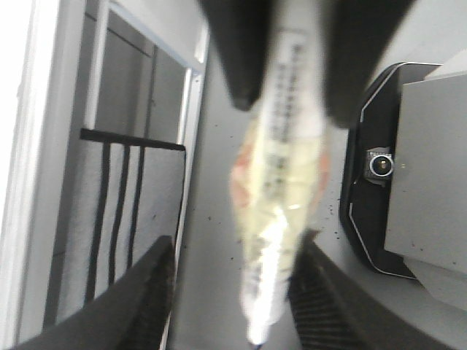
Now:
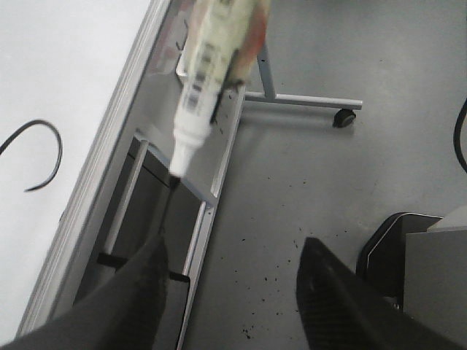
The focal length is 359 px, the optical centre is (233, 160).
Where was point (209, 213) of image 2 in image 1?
[197, 81]
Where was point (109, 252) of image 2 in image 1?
[92, 127]
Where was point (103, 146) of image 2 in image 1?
[48, 0]
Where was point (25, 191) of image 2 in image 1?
out of view
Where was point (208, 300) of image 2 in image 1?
[207, 167]
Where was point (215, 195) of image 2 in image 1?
[201, 60]
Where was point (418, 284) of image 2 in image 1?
[411, 132]
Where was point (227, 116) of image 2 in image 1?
out of view
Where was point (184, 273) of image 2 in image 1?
[178, 143]
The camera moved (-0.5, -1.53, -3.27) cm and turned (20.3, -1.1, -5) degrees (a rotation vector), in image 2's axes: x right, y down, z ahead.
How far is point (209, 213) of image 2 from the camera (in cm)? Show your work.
Same point in image 1: (197, 81)
Lens distortion: small
Corrected for the turn = (197, 81) rotated by (-20.3, 1.1, 5) degrees = (206, 207)
Shift in y = 207 - 213 = -6 px, too small to triangulate
Estimated depth ~ 70.9 cm
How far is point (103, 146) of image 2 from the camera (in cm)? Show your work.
Same point in image 1: (48, 0)
Lens distortion: small
Corrected for the turn = (48, 0) rotated by (-20.3, 1.1, 5) degrees = (81, 124)
Shift in x = 81 - 103 = -22 px
Pixels from centre = 81 - 233 = -152 px
Depth = (focal length * move right - pixels from centre * move ahead) / shift = (359 * (-0.5) - (-152) * (-3.27)) / (-22) = (-179.5 - 497.04) / (-22) = -676.54 / (-22) = 30.8 cm
